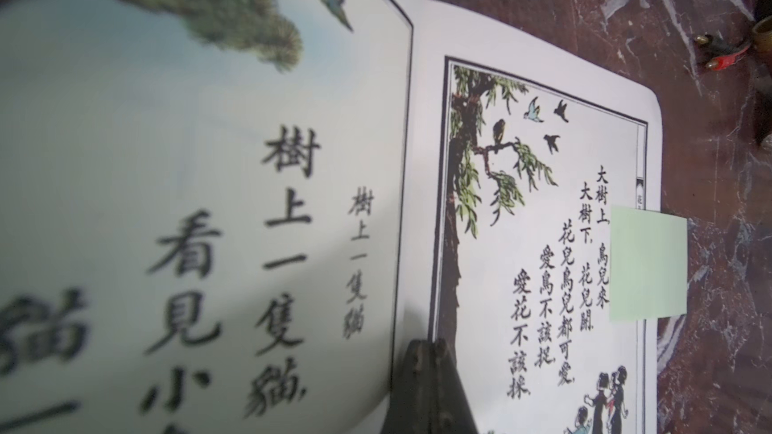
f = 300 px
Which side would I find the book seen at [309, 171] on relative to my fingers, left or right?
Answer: left
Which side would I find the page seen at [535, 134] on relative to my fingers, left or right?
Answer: right
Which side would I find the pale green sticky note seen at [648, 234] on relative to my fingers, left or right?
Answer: right
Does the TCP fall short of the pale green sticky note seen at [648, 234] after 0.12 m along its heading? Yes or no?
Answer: no
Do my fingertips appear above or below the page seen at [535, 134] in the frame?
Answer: below
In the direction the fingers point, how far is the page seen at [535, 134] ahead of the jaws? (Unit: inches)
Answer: 2.1 in
